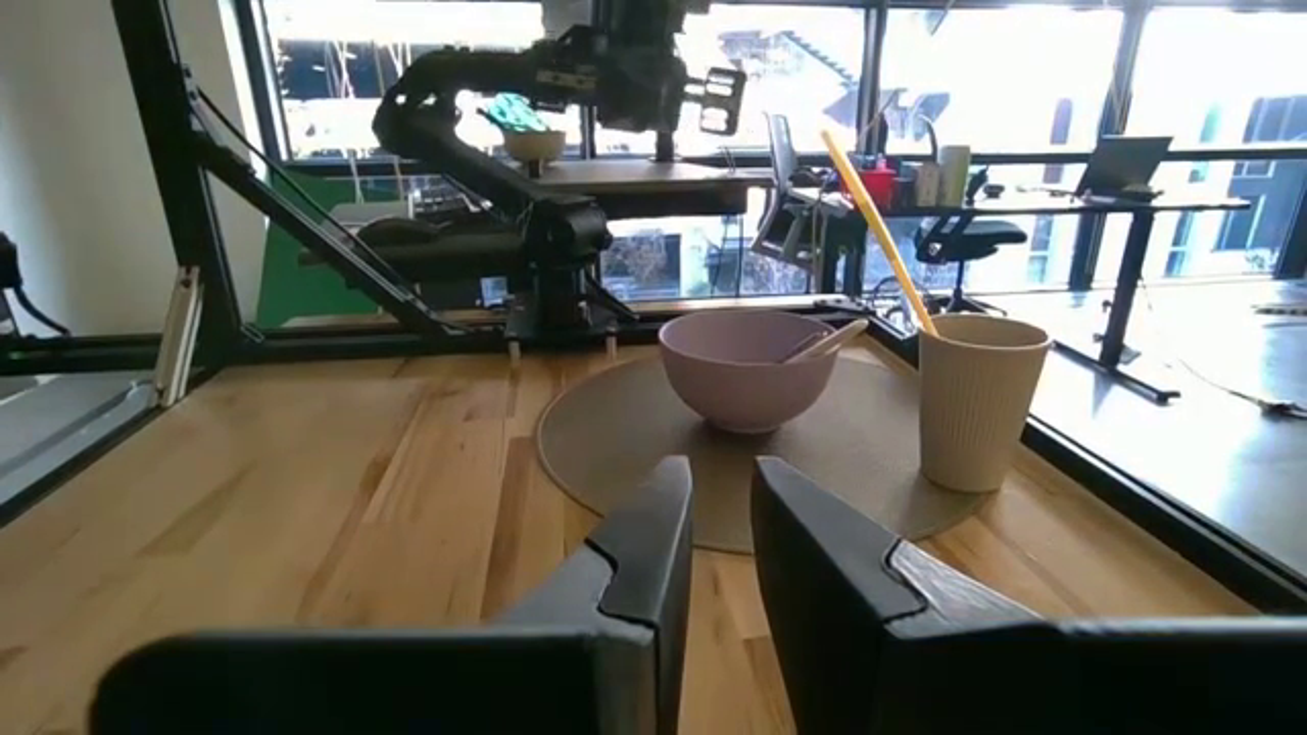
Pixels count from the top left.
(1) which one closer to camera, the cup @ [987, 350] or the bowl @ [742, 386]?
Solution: cup
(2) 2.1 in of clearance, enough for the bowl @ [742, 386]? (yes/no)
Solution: No
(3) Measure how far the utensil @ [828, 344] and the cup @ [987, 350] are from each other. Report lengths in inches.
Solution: 4.6
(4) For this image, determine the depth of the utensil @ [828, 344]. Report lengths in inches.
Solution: 19.7
